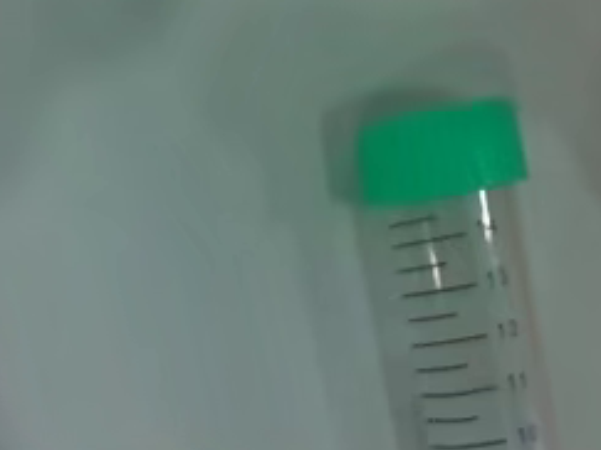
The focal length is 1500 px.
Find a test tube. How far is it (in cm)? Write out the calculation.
Location: (443, 169)
Edge pixels: (393, 399), (545, 380)
Size in the image = sqrt((545 - 393)^2 + (399 - 380)^2) = 153 px
True size: about 1.9 cm
Distance from the camera = focal length * true size / size in the image = 1500 * 1.9 / 153 = 18.6 cm
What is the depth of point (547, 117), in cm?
20.0
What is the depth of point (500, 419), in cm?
18.1
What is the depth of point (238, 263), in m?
0.18
